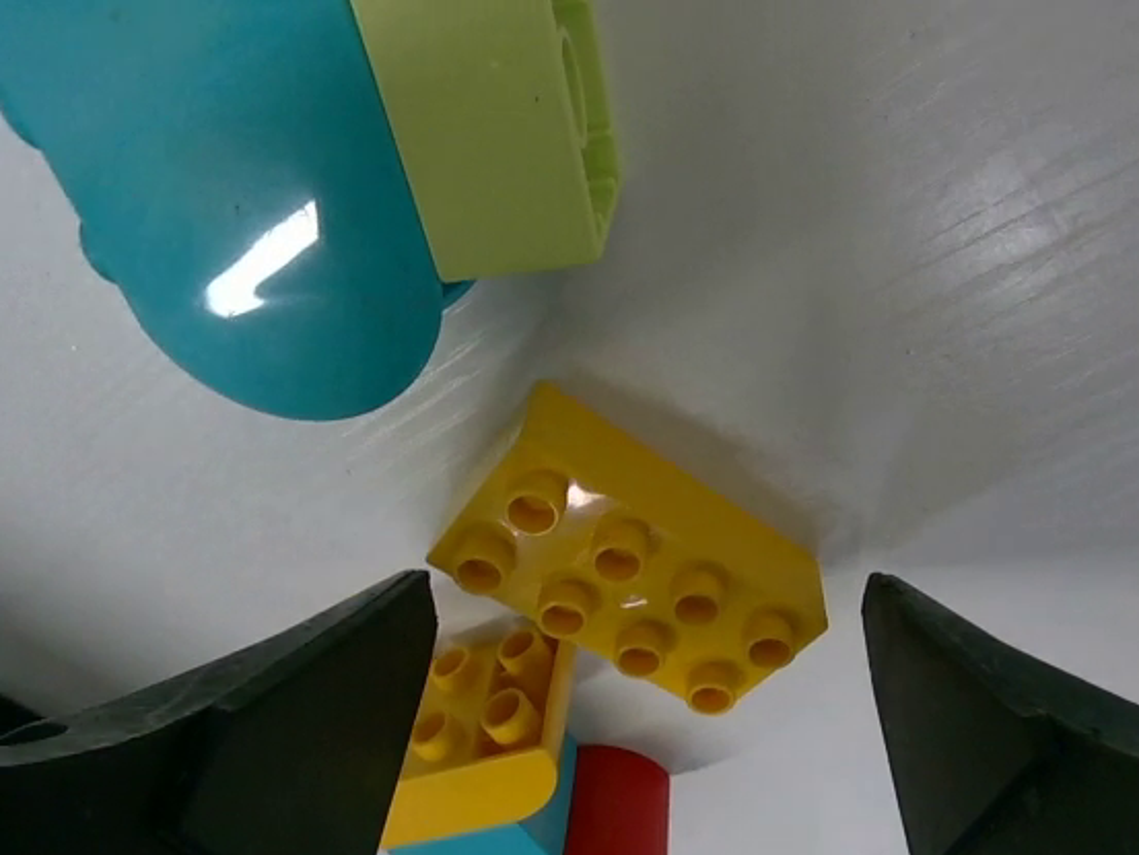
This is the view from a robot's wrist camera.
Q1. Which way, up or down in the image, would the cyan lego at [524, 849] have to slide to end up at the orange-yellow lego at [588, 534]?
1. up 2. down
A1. 1

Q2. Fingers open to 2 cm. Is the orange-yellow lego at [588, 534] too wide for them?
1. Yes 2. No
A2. 1

